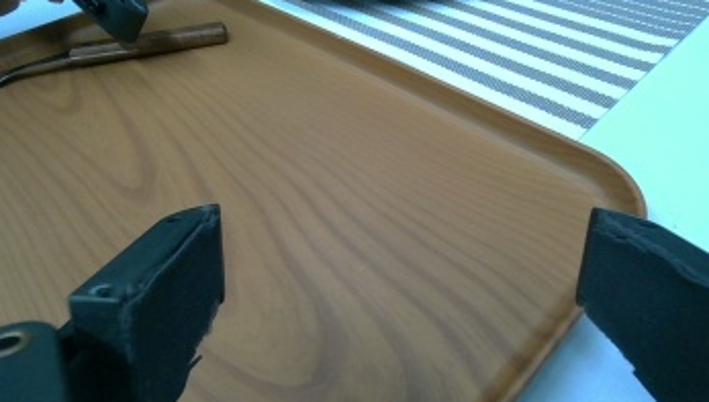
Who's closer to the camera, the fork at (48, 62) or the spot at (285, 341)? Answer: the spot at (285, 341)
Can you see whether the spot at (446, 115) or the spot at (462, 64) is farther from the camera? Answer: the spot at (462, 64)
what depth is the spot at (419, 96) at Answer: 23.6 centimeters
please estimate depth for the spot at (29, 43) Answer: 31.5 centimeters
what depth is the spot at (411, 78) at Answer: 23.9 centimeters
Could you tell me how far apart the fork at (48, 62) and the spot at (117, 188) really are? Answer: 14.9 centimeters
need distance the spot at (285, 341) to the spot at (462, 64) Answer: 19.5 centimeters
